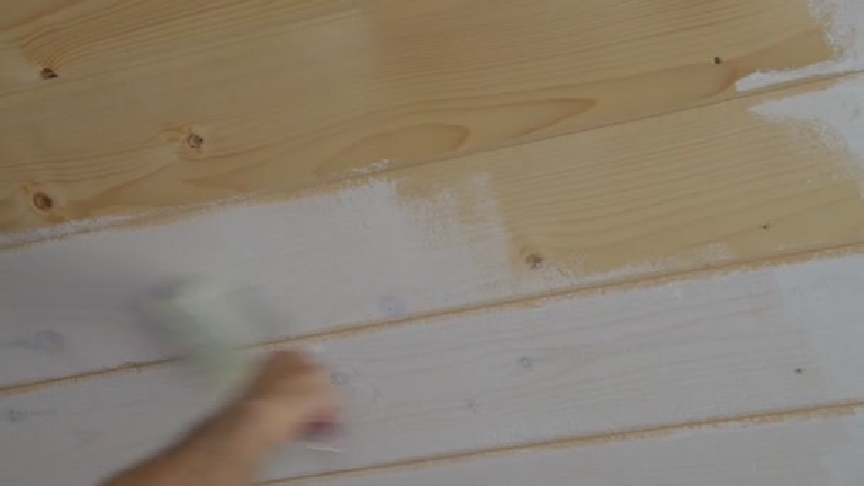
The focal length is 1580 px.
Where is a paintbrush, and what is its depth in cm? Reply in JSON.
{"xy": [219, 340], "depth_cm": 125.3}
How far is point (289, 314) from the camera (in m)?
1.287
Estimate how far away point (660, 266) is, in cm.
123.2
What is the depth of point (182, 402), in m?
1.329
